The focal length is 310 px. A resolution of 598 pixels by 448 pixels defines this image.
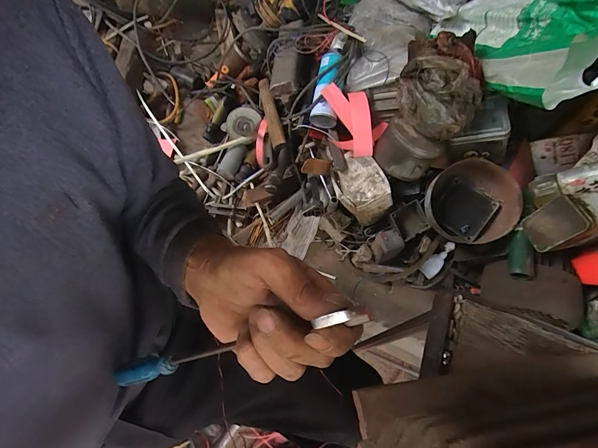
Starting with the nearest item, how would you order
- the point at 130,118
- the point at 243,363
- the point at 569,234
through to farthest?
1. the point at 243,363
2. the point at 130,118
3. the point at 569,234

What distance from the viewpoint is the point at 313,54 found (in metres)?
0.838

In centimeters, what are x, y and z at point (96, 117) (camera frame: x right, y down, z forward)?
(-15.3, -8.1, 23.5)

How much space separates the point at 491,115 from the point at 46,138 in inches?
29.20

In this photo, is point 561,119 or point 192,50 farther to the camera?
point 192,50

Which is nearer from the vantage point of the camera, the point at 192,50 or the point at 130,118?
the point at 130,118

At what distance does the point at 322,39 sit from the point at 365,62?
153mm

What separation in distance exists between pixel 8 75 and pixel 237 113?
69.2cm

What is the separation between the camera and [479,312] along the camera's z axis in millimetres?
326

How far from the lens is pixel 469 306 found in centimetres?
32.8

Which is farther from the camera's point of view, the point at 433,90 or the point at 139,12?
the point at 139,12

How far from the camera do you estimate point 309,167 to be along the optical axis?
27.92 inches

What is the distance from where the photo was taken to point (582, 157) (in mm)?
684

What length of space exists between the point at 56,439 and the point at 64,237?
20.1 cm

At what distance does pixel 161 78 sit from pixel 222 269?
1104 mm

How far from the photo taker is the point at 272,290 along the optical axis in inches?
8.53

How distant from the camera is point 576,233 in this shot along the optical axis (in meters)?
0.543

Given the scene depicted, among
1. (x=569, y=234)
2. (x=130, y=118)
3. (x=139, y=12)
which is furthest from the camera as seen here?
(x=139, y=12)

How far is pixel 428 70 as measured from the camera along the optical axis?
56.4 cm

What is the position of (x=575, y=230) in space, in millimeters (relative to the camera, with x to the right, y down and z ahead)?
(482, 11, 540)

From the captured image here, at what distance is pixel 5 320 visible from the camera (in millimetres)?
196

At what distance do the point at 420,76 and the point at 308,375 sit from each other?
1.810 ft

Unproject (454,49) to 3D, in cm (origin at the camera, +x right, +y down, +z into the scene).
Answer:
(27.2, -30.5, 54.2)
